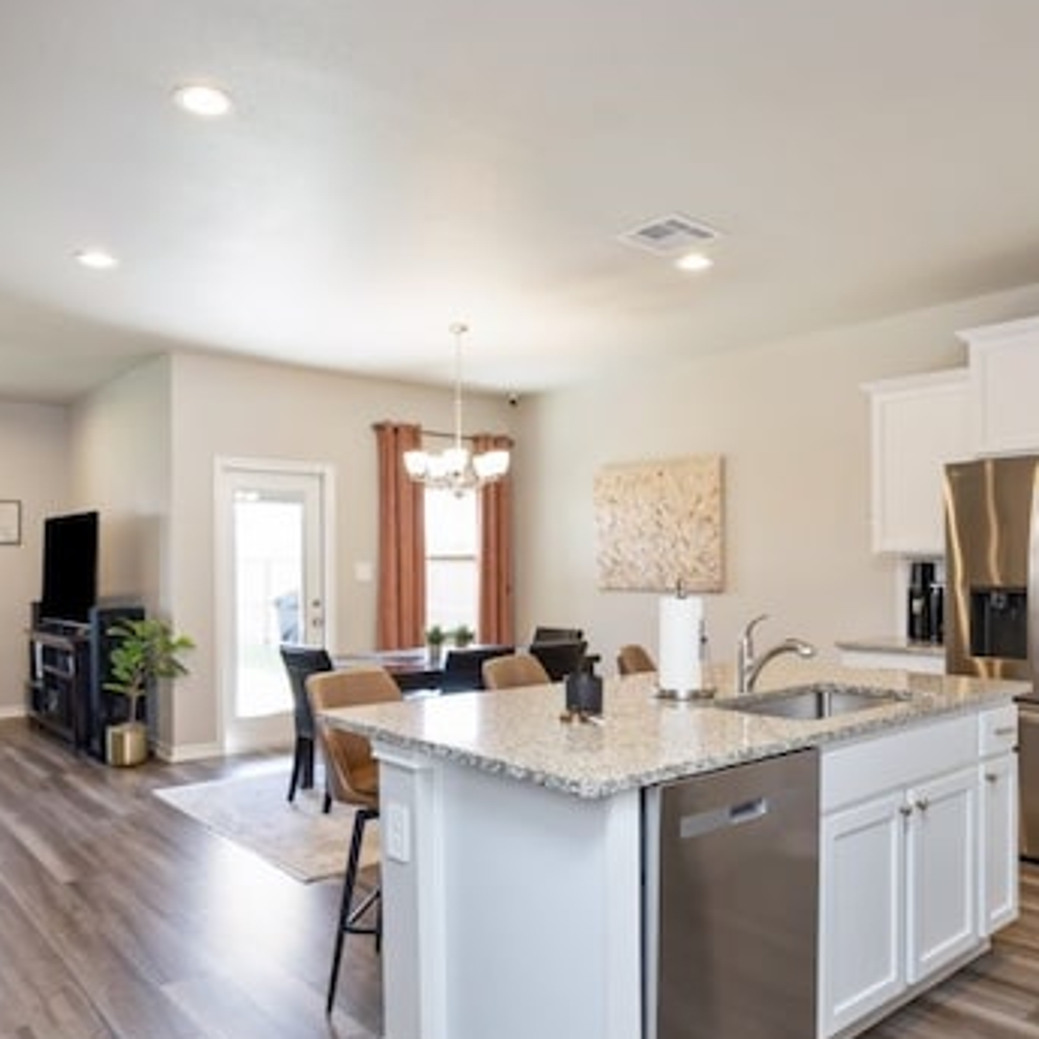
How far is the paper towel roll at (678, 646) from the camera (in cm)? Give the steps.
Opposite edges: (681, 594), (681, 698)
Actual span ~ 31.7 cm
Span in the image = 698 - 594 = 104 px
Focal length ~ 910 px
Depth = focal length * actual span / span in the image = 910 * 31.7 / 104 = 277.4 cm
